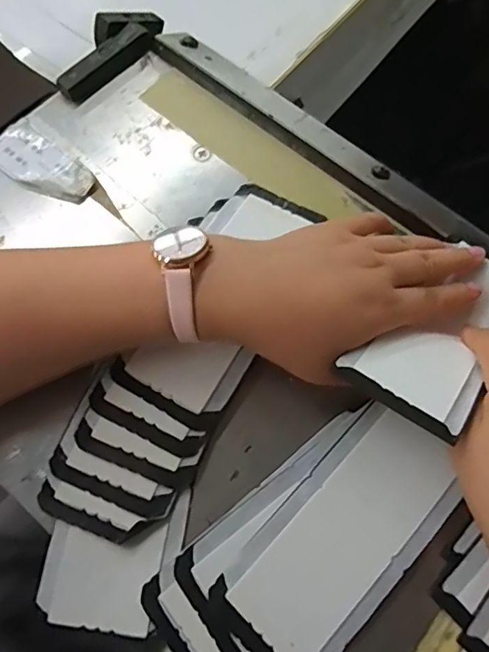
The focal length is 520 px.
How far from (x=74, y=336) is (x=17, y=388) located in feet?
0.158

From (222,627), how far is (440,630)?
4.43 inches

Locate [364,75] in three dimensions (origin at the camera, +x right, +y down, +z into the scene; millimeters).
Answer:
(171, -358, 720)

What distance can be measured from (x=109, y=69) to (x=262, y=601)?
369mm

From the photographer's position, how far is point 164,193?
357 millimetres

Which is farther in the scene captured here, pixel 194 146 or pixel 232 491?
pixel 194 146

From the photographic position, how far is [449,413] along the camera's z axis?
260mm

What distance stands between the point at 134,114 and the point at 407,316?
243mm

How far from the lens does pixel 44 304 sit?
26.4 cm

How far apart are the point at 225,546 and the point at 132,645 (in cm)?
6.4

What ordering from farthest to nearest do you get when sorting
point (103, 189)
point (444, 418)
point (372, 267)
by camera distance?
point (103, 189)
point (372, 267)
point (444, 418)

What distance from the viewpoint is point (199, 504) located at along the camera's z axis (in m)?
0.294

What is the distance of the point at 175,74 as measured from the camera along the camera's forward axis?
0.390 metres

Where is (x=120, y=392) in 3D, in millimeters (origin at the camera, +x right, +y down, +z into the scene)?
(-71, 38, 301)

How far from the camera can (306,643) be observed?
266 mm

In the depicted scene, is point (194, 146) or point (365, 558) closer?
point (365, 558)

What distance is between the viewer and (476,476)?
250 millimetres

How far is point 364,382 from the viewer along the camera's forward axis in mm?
268

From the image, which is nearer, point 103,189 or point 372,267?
point 372,267

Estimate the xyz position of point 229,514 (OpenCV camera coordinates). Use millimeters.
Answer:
(-8, 102, 287)

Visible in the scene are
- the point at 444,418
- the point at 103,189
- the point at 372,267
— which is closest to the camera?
the point at 444,418

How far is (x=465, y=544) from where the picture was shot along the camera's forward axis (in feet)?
0.924
